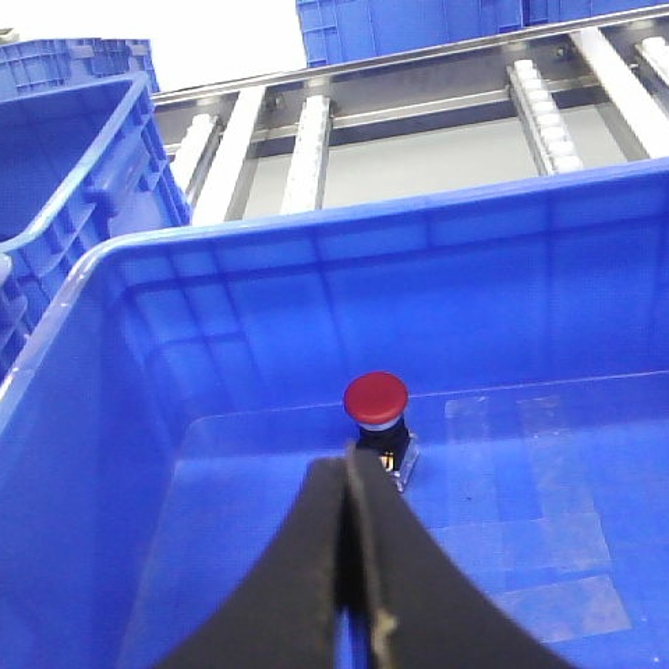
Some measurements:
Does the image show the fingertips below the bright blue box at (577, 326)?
Yes.
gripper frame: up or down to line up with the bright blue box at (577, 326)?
In the gripper frame, pointing straight at the bright blue box at (577, 326) requires the gripper to move down.
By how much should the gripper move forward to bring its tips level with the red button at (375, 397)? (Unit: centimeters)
Along the tool axis, the red button at (375, 397) sits beyond the tool tip by 26.8 centimeters.
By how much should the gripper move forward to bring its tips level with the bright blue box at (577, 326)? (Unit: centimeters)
Along the tool axis, the bright blue box at (577, 326) sits beyond the tool tip by 32.2 centimeters.
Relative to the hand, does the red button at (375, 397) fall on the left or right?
With respect to the fingers, the red button at (375, 397) is located on the right.
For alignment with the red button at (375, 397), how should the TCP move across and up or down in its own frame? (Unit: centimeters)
To line the gripper up with the red button at (375, 397) in its own frame, it should move 2.0 centimeters right and 11.6 centimeters down.
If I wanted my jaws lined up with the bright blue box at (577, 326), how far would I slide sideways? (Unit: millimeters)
Measured sideways from the fingers, the position of the bright blue box at (577, 326) is 154 millimeters right.
